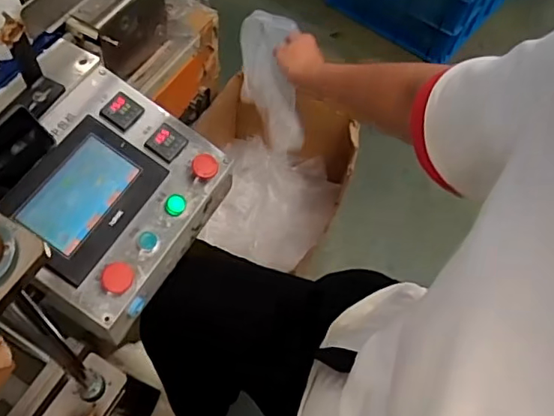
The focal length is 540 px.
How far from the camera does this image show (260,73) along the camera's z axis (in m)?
0.990

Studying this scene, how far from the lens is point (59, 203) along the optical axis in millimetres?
719

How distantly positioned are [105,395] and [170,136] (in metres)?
0.367

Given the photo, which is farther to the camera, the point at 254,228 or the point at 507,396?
the point at 254,228

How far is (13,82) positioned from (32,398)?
0.444 metres

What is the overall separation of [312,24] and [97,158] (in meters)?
1.622

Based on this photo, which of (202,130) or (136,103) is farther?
(202,130)

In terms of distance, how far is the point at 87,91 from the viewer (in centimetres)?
78.6

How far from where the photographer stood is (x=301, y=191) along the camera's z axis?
1.485 meters

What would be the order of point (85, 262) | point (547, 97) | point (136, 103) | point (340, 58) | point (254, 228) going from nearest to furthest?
point (547, 97)
point (85, 262)
point (136, 103)
point (254, 228)
point (340, 58)

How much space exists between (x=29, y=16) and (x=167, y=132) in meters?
0.302

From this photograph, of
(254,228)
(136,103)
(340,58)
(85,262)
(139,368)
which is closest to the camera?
(85,262)

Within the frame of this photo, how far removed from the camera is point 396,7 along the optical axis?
1.904 meters

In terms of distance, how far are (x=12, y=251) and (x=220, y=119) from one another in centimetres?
117.8

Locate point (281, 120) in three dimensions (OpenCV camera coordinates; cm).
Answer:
(0.7, -17.0, 102.9)

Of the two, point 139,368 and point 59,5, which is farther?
point 139,368

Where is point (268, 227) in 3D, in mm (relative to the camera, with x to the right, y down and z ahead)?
(-26, 48, 1466)

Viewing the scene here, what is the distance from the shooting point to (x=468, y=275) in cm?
29.0

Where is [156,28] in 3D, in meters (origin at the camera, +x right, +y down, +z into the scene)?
(-0.229, -0.340, 0.981)

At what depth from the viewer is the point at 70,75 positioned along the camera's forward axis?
2.675 ft

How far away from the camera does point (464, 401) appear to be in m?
0.263

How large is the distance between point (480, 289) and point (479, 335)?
0.022m

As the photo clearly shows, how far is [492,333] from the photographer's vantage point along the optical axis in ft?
0.851
